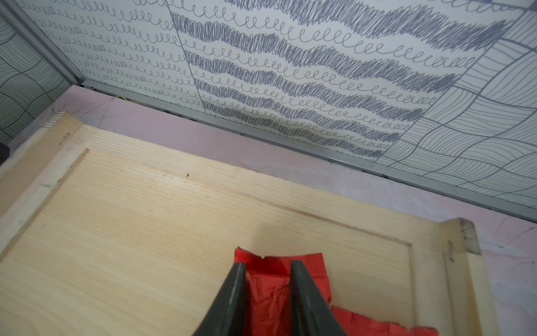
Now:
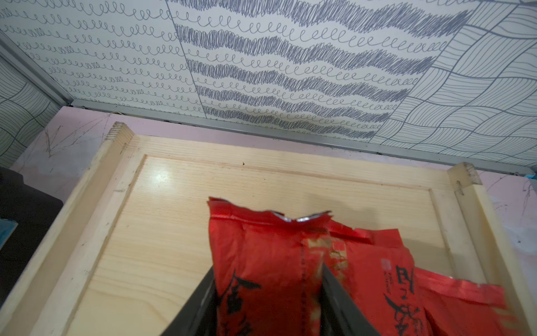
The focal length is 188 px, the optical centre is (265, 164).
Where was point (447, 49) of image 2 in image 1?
[475, 67]
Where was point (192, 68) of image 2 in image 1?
[189, 60]
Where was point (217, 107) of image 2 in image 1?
[216, 104]
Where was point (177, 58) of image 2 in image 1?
[175, 48]
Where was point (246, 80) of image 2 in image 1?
[244, 78]
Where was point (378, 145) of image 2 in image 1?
[385, 167]
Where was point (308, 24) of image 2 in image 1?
[308, 23]
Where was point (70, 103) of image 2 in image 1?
[81, 83]
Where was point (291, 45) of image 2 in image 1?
[290, 45]
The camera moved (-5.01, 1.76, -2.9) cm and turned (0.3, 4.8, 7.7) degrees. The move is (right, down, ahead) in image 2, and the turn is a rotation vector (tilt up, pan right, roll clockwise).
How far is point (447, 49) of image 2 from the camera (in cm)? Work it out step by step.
Match in image 1: (475, 67)
Lens distortion: small, but non-square pixels can throw off triangulation
Depth: about 27.1 cm
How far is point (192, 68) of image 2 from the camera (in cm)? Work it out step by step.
Match in image 1: (189, 60)
Lens distortion: small, but non-square pixels can throw off triangulation
Depth: about 36.9 cm
